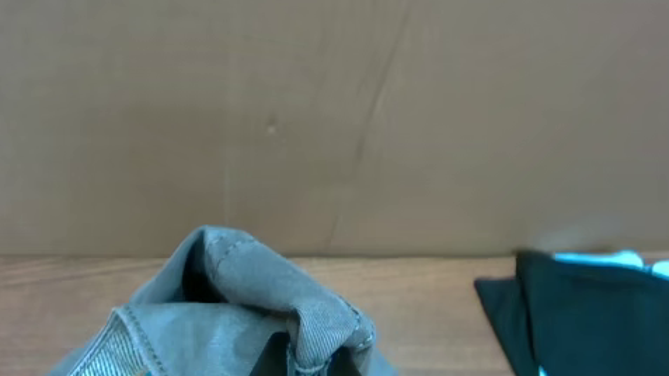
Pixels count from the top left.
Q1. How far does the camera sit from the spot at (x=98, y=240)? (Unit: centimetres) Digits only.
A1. 54.7

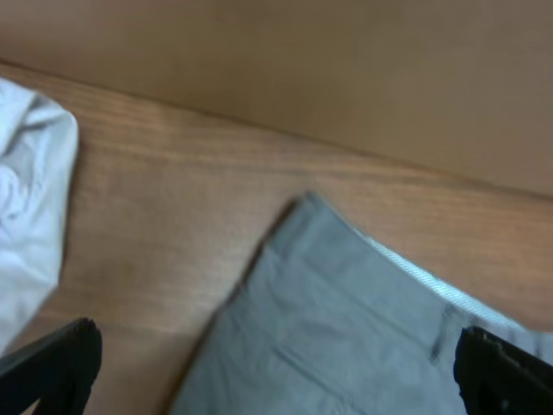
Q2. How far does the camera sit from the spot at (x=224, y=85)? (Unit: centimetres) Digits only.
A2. 25.4

